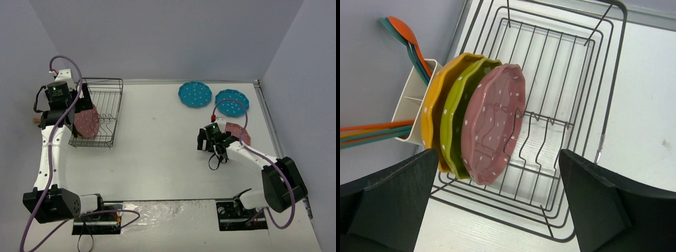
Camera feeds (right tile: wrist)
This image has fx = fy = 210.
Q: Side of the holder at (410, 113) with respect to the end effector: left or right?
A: Left.
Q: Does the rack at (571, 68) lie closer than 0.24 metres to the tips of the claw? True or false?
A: False.
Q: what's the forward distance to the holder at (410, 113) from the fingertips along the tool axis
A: 13.9 centimetres.
